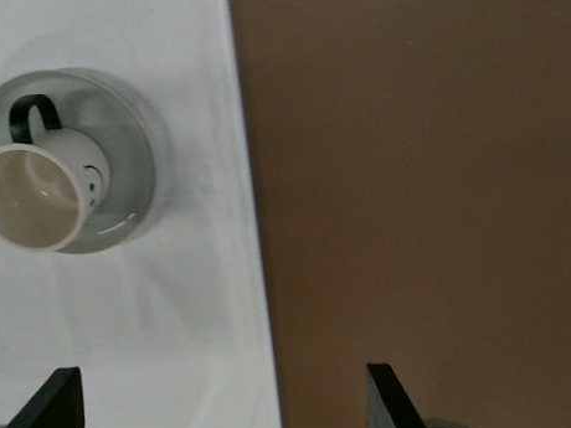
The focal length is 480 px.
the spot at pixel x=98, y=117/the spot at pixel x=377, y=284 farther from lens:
The spot at pixel x=377, y=284
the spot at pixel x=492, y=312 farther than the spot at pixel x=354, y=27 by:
10.8 centimeters
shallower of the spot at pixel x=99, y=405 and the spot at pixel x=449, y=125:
The spot at pixel x=449, y=125
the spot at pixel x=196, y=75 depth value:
43.0 centimeters
